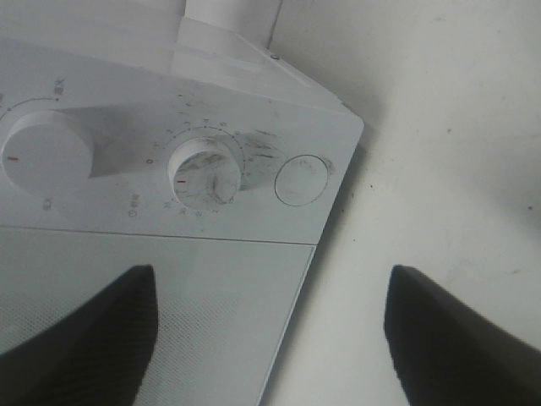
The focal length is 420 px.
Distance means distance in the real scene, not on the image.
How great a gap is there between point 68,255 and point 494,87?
0.233 meters

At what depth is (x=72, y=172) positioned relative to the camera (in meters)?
0.197

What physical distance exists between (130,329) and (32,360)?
2.9 cm

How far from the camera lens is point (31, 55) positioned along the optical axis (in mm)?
185

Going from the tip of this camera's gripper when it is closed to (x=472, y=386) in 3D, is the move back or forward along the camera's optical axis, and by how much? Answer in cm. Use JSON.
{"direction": "back", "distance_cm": 4.4}

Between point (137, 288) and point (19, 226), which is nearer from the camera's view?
point (137, 288)

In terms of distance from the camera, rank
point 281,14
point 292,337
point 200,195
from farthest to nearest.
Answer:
point 281,14 > point 292,337 > point 200,195

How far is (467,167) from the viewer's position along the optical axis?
8.07 inches

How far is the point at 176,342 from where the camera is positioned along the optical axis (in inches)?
11.51

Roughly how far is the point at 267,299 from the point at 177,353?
73mm

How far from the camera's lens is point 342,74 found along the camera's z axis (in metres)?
0.319

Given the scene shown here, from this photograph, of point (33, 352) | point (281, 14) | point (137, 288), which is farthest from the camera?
point (281, 14)

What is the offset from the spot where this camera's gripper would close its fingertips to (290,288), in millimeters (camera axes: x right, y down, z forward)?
(14, 41, 181)

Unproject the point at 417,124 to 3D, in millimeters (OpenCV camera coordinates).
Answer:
(83, -35, 240)

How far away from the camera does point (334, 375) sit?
28.6 cm

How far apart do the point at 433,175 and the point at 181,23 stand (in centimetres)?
29.4

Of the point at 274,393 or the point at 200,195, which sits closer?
the point at 200,195

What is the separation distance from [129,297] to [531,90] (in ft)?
0.583

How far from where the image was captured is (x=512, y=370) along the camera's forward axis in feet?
0.230

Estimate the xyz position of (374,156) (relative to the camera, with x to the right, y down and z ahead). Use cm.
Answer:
(6.7, -2.0, 27.2)

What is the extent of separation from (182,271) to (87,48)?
0.138 metres

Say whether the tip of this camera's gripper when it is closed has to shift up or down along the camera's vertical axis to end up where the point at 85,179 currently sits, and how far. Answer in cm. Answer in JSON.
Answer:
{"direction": "up", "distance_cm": 3.5}

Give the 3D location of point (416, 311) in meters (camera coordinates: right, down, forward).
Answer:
(0.034, 0.029, 0.100)

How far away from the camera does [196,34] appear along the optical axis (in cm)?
36.7

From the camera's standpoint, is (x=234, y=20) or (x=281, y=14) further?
(x=234, y=20)

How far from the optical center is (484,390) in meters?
0.072

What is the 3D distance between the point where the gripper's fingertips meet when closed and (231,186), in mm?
113
